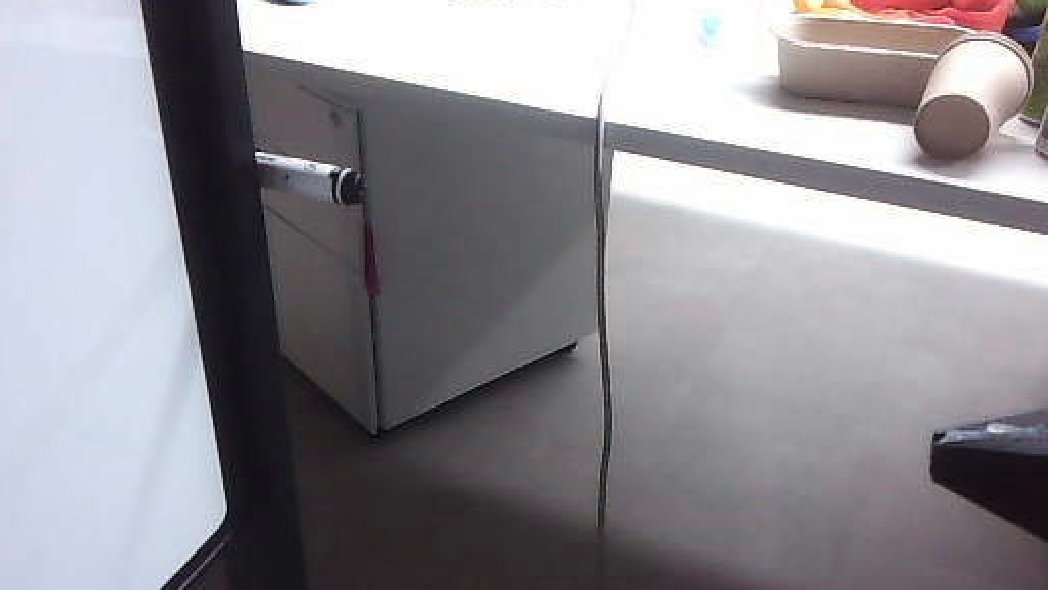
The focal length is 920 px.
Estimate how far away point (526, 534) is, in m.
1.39
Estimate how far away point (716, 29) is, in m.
1.03
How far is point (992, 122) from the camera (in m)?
0.71
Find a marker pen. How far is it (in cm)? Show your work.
Location: (311, 177)
Edge pixels: (259, 170), (364, 190)
Apparent size = sqrt((364 - 259)^2 + (190 - 170)^2) = 107 px
True size: about 4.9 cm
Distance from the camera = focal length * true size / apparent size = 920 * 4.9 / 107 = 42.1 cm
